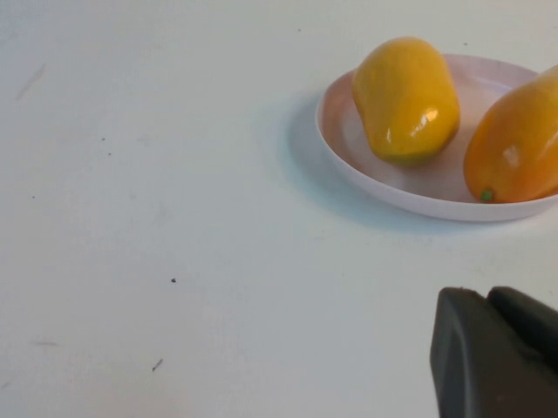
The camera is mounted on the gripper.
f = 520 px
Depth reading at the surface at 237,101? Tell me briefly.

Roughly 41.5 cm from the viewpoint.

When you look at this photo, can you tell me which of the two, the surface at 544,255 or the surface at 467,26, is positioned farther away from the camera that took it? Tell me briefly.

Looks like the surface at 467,26.

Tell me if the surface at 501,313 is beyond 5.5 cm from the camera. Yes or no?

yes

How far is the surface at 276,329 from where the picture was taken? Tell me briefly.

Roughly 25.7 cm.

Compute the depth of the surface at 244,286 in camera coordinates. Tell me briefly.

27.8 cm, roughly.

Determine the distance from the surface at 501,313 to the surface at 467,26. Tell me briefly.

Roughly 45.8 cm in a straight line.

